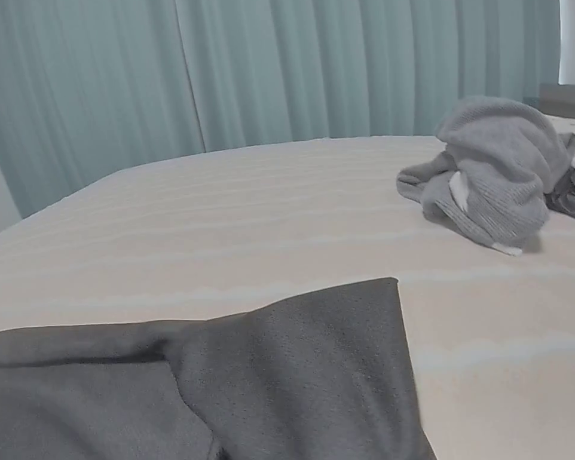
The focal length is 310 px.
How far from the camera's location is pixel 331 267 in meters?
0.23

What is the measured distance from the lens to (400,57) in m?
1.28

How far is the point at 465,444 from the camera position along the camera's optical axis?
0.09m

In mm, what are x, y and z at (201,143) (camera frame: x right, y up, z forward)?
(-423, 443, 1558)

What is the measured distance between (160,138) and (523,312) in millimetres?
1711

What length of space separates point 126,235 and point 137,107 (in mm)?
1425

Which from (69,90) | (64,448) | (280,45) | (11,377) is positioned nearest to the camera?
(64,448)

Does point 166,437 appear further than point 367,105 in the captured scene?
No

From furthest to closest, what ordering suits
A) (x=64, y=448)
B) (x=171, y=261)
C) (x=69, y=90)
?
(x=69, y=90)
(x=171, y=261)
(x=64, y=448)

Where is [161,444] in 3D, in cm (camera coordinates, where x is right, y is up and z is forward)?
(-5.4, -8.7, 10.3)

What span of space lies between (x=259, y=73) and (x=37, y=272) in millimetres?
1323

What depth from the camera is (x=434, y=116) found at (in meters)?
1.36

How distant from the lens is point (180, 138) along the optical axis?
1561 millimetres

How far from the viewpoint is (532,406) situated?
0.325ft

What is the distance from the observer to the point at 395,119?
1.39 meters

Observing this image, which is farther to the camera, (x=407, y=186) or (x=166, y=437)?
(x=407, y=186)

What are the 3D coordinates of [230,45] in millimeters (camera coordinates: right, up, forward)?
(-251, 850, 1363)

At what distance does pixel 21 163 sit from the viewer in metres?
1.74

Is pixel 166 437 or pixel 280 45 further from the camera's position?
pixel 280 45

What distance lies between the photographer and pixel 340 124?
143.5 centimetres

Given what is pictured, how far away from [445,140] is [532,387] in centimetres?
29.8

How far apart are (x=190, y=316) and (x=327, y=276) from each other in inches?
3.96

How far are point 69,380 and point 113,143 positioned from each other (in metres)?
1.79
